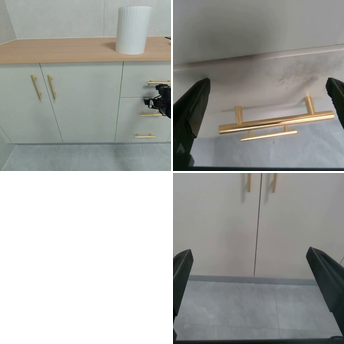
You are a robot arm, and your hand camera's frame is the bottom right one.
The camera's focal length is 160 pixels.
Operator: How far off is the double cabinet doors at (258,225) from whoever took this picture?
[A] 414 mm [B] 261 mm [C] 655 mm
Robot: [C] 655 mm
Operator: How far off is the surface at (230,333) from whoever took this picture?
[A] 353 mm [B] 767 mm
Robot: [B] 767 mm
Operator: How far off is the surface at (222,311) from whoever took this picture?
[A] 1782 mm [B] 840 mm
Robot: [B] 840 mm
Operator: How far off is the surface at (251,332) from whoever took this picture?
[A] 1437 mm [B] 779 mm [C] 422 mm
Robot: [B] 779 mm
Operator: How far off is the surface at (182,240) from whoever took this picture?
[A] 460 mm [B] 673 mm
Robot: [B] 673 mm
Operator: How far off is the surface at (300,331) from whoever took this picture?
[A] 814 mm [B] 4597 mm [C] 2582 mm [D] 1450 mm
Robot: [A] 814 mm
